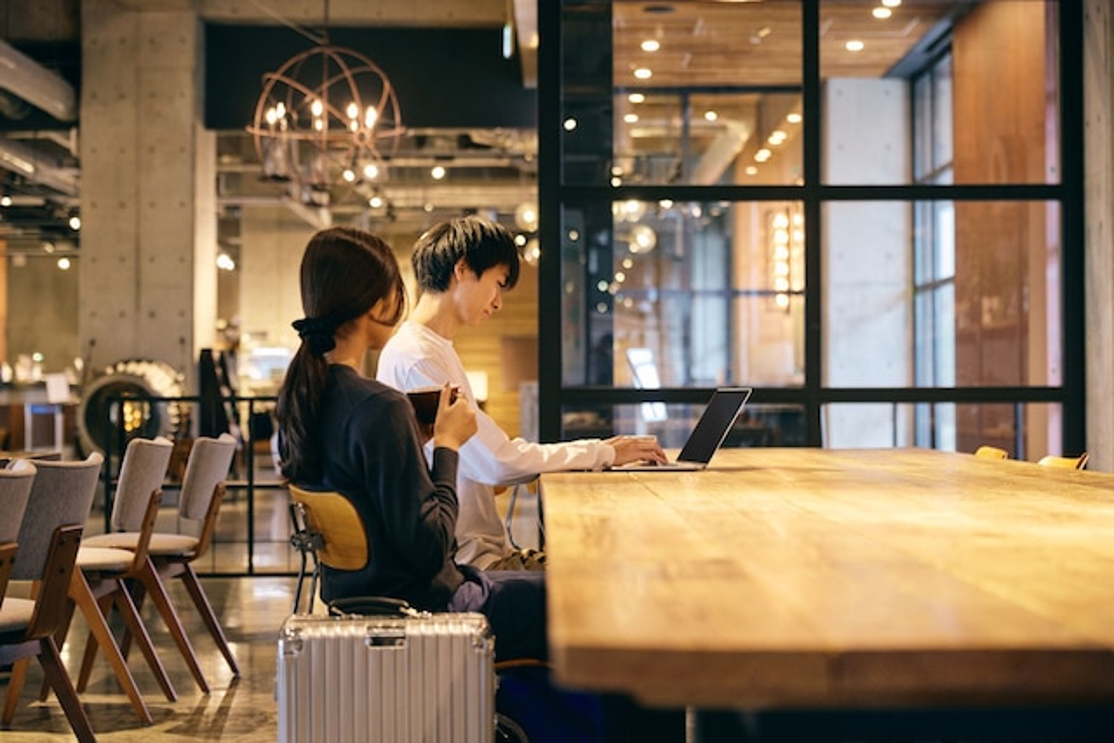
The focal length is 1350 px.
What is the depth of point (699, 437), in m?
3.40
